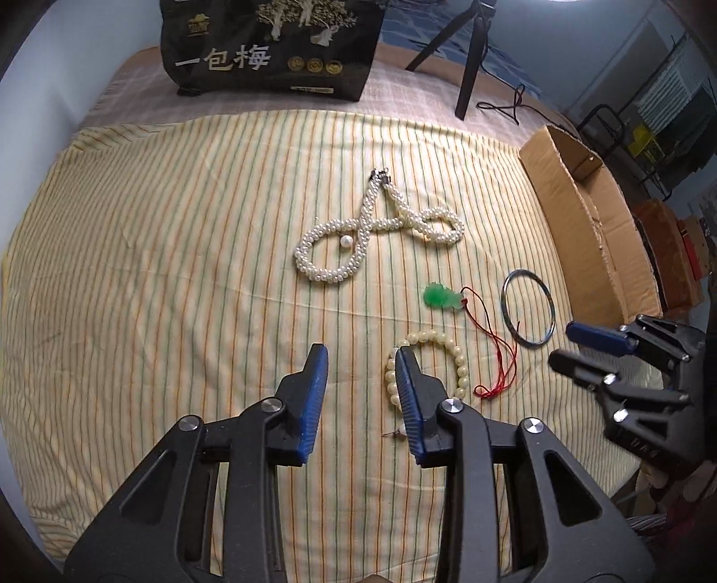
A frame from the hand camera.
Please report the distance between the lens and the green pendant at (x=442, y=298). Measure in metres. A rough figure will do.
0.19

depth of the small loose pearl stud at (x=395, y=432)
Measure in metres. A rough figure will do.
0.16

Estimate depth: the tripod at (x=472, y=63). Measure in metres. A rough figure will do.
0.25

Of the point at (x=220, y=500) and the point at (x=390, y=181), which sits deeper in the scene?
point at (x=390, y=181)

